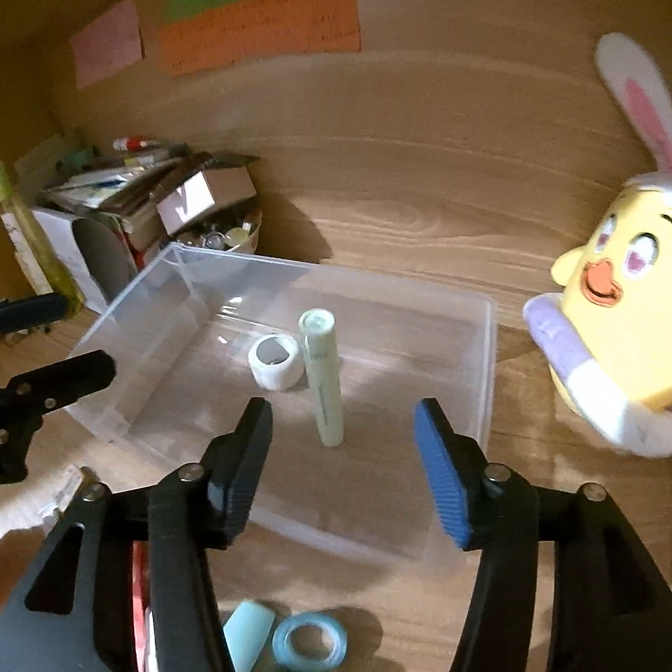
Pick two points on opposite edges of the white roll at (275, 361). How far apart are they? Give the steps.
Actual size ≈ 4.2 cm
Edges: (268, 335), (284, 390)
Size in pixels = √((284 − 268)² + (390 − 335)²) = 57 px
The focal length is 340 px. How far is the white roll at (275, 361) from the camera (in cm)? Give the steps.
Depth = focal length × actual size / size in pixels = 340 × 4.2 / 57 = 25.1 cm
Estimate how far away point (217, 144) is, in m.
0.302
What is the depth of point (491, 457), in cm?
20.0
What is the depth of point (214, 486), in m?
0.071
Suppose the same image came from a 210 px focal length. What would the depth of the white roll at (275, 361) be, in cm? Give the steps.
Depth = focal length × actual size / size in pixels = 210 × 4.2 / 57 = 15.5 cm
